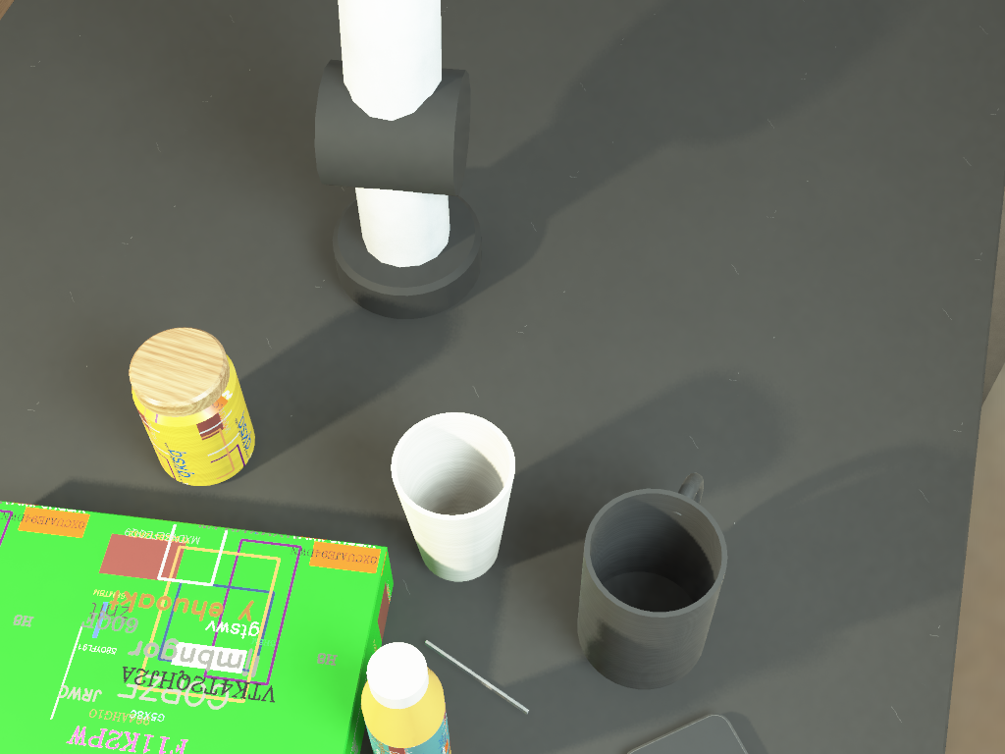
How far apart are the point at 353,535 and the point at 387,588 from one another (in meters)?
0.057

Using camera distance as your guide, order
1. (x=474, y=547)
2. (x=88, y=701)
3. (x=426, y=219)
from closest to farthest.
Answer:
1. (x=88, y=701)
2. (x=474, y=547)
3. (x=426, y=219)

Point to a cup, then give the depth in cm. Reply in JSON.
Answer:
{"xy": [454, 483], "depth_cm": 84.0}

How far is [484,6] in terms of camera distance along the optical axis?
1.134m

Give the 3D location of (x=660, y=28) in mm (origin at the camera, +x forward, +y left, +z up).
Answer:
(1117, -130, 286)

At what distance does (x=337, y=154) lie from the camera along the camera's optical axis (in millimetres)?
839

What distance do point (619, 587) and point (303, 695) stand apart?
20.6 centimetres

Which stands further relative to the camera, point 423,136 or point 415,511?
point 423,136

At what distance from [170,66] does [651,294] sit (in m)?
0.442

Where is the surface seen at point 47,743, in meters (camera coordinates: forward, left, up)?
(0.733, 0.246, -0.198)

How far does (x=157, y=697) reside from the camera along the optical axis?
2.452 feet

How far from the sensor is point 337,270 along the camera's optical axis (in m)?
0.967

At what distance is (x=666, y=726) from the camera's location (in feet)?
2.588

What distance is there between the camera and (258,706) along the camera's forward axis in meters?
0.744

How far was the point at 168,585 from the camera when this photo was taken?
2.575 feet

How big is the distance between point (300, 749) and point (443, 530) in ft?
0.462

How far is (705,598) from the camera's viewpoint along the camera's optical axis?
2.365 feet

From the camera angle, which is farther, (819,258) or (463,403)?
(819,258)
